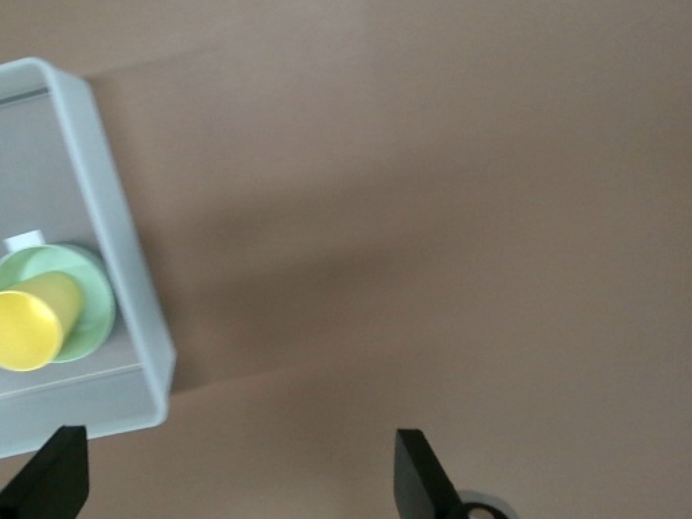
Tell me how far the end effector's fingertips are from the cup seen at 24,323. (Unit: mm) Number only. 360
